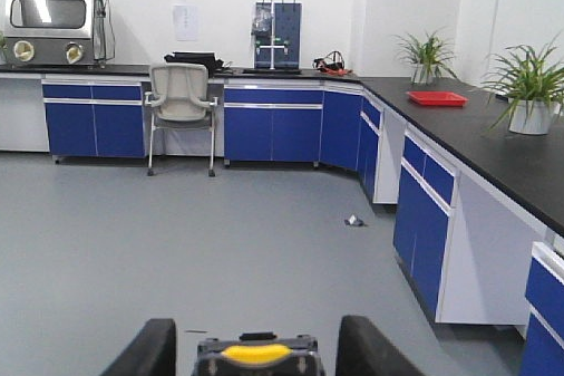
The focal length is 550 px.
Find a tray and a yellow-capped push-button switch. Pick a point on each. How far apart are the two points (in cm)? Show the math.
Tray: pixel (425, 98), depth: about 288.9 cm
Yellow-capped push-button switch: pixel (239, 353), depth: about 11.5 cm
Gap across the image: about 111.2 cm
Depth gap = 288.9 - 11.5 = 277.4 cm
Straight-line distance = sqrt(gap across the image^2 + depth gap^2) = sqrt(111.2^2 + 277.4^2) = 298.9 cm
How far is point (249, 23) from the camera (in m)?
4.835
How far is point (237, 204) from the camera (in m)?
3.659
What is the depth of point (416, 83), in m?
3.818
